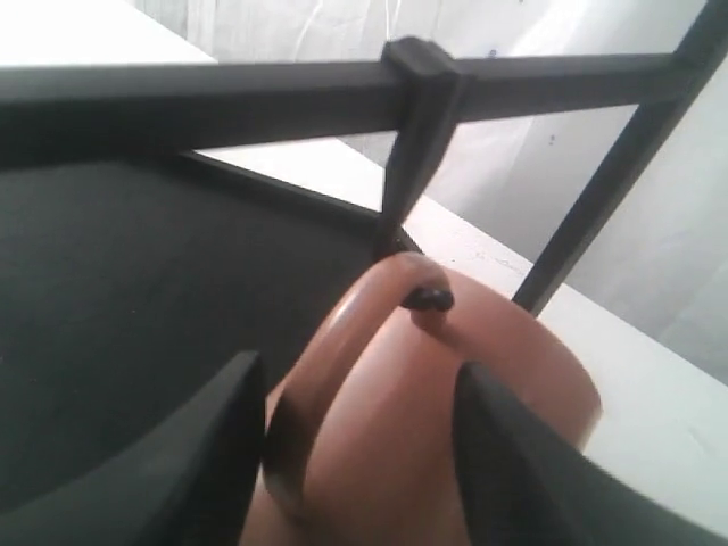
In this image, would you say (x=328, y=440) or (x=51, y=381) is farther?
(x=51, y=381)

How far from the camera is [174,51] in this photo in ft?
2.510

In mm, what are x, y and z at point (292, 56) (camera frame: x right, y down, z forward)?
(-94, -263, 764)

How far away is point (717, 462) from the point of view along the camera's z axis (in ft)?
1.552

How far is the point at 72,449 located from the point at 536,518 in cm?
16.9

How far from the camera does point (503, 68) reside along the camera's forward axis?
12.2 cm

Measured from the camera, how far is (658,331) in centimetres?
64.0

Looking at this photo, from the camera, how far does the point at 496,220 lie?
69.3cm

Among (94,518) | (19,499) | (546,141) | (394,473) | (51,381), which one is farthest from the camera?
(546,141)

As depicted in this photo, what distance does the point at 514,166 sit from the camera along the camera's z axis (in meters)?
0.648

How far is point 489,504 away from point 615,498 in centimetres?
2.7

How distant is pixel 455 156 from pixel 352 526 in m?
0.606

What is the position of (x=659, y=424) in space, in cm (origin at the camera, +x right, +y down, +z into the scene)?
(25.6, 15.1, 48.8)

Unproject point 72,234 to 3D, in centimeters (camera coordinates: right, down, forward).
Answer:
(-13.4, -0.7, 26.2)

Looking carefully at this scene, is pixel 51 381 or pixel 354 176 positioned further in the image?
pixel 354 176

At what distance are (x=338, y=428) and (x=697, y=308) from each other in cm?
59.9

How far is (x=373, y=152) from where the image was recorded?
0.710 m

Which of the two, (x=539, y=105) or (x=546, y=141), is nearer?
(x=539, y=105)

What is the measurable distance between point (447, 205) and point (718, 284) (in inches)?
12.09

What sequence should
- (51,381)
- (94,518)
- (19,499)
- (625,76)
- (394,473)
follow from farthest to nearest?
(51,381)
(19,499)
(625,76)
(394,473)
(94,518)

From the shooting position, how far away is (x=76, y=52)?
70.8 centimetres

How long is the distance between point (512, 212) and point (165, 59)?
0.490 meters

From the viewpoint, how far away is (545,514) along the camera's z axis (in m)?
0.070
